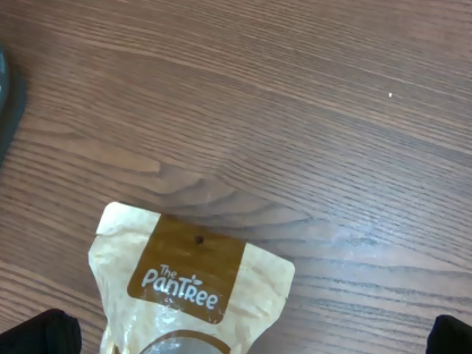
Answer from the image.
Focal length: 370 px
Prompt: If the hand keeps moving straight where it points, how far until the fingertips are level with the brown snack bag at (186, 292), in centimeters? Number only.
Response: 12.7

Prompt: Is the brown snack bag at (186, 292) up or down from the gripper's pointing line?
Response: down

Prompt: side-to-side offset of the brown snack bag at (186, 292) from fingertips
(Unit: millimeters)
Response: 42 left

